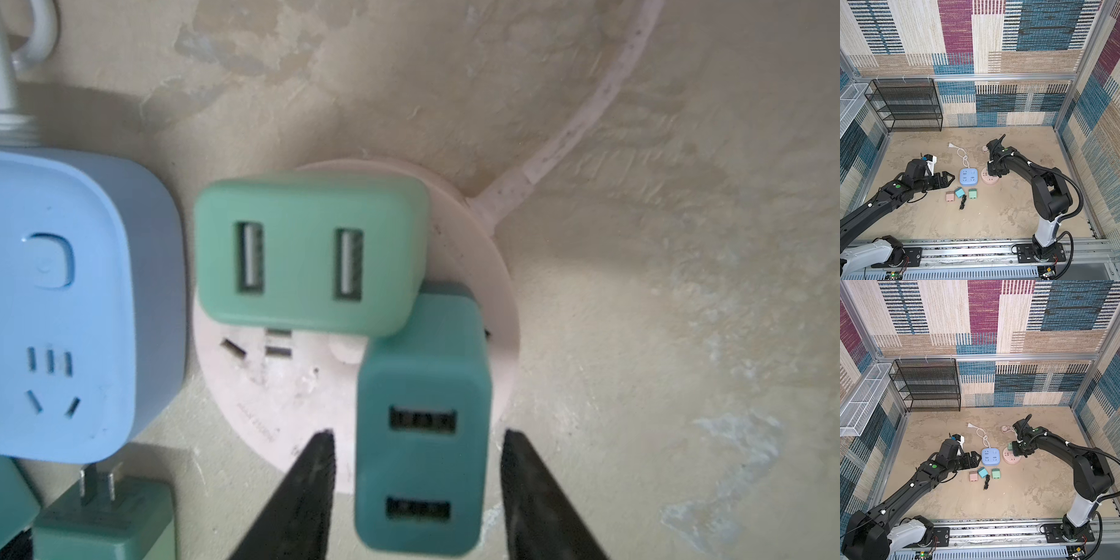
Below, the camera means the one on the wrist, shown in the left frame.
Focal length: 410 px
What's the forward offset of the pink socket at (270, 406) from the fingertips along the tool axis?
1.2 inches
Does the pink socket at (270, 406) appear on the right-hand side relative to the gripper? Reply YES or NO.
NO
